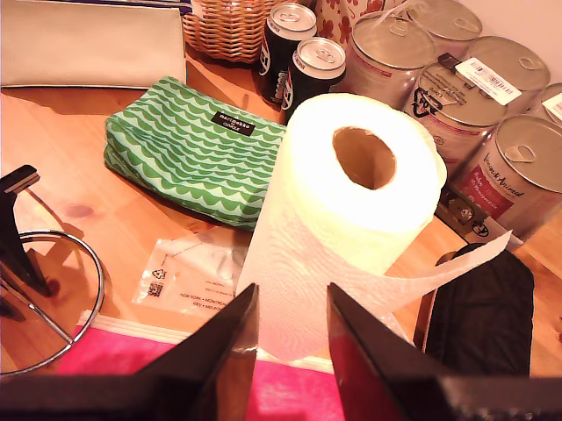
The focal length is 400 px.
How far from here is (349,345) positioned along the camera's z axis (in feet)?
0.328

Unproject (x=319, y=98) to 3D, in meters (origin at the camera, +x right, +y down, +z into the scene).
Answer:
(0.020, -0.070, 0.243)

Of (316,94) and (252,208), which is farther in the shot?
(316,94)

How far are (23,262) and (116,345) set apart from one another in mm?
103

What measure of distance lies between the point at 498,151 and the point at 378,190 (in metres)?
0.245

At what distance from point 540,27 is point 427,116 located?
8.82 inches

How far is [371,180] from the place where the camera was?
0.258 m

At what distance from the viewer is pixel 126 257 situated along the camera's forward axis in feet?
1.293

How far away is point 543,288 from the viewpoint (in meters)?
0.454

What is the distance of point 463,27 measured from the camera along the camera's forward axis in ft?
1.630

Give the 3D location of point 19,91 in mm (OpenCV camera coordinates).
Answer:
(-327, -148, 487)

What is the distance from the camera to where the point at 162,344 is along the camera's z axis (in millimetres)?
354

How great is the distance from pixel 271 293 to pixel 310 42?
0.998ft

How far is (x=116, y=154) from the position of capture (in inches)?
16.38

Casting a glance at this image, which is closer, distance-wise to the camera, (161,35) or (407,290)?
(407,290)

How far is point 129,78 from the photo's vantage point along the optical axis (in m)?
0.507

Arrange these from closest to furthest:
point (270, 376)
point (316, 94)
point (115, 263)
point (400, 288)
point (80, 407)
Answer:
1. point (80, 407)
2. point (400, 288)
3. point (270, 376)
4. point (115, 263)
5. point (316, 94)

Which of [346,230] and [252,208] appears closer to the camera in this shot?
[346,230]

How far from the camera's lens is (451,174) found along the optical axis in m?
0.463

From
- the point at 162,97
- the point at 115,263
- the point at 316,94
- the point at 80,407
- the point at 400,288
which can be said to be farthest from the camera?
the point at 162,97

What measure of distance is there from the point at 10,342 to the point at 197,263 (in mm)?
167

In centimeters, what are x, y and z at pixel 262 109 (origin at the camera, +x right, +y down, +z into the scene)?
(-3.3, -14.0, 53.9)

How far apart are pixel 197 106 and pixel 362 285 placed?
36.5 centimetres
